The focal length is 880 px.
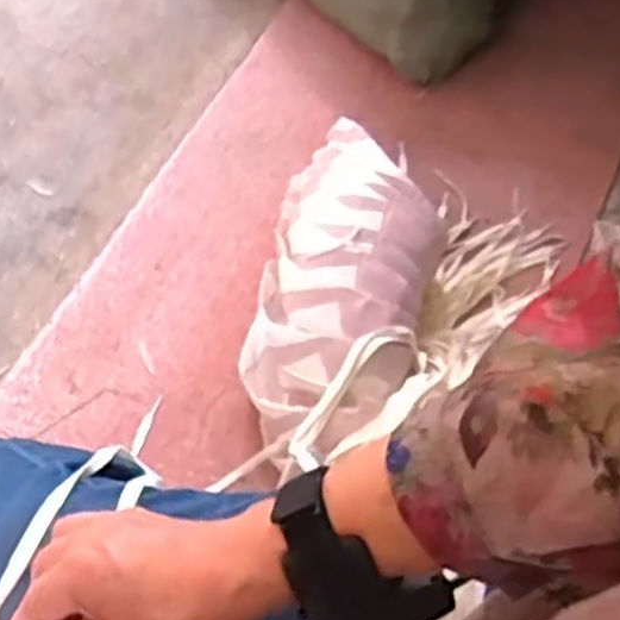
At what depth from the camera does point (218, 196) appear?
3.534ft

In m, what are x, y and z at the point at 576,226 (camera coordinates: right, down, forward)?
(0.342, -0.111, 1.178)

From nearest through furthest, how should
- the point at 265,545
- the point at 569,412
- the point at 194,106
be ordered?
the point at 569,412 < the point at 265,545 < the point at 194,106

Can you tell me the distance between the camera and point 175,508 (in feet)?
1.605

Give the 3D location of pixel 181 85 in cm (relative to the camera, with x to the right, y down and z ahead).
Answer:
(-18.1, -31.7, 121.0)

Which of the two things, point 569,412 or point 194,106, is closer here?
point 569,412

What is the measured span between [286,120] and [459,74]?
0.272 m

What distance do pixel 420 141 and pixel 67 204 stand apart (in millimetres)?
463

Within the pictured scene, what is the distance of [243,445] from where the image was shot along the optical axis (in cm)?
95.4

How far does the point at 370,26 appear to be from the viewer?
1.145 metres

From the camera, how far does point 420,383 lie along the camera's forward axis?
0.907m

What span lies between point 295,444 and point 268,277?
0.666ft

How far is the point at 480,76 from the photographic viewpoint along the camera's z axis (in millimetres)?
1262

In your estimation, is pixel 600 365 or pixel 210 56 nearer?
pixel 600 365

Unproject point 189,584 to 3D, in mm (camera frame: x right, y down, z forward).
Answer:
(-51, 114, 381)

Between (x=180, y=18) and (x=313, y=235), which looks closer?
(x=313, y=235)

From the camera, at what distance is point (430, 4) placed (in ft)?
3.637

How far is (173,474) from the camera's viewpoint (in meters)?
0.937

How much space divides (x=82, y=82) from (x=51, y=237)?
0.233 meters

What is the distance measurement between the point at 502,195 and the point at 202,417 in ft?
1.610

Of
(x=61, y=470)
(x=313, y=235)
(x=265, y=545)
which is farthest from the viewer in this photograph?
(x=313, y=235)

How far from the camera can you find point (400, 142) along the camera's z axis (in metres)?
1.150

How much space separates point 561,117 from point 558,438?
1047 mm
